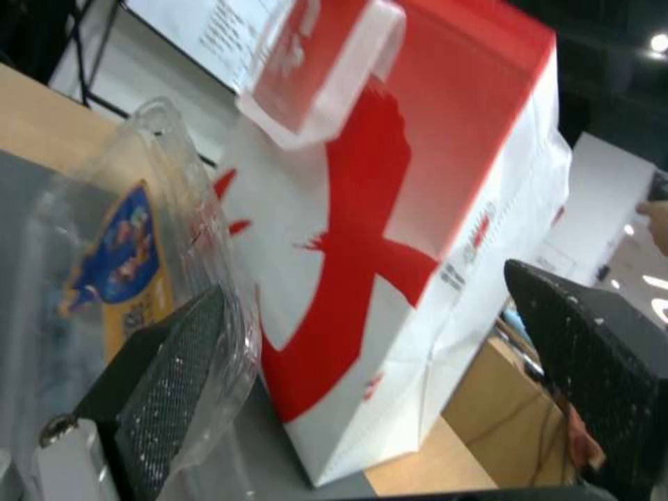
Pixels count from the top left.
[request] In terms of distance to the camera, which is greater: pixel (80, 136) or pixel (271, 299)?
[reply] Pixel (80, 136).
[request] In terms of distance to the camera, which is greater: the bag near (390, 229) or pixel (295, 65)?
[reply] Pixel (295, 65).
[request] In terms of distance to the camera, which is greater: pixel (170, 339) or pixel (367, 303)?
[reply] Pixel (367, 303).
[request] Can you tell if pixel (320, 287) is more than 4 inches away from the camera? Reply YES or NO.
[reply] YES.
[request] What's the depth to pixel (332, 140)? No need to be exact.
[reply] 10 inches.
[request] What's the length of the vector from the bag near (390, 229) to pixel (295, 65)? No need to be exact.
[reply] 6 inches.
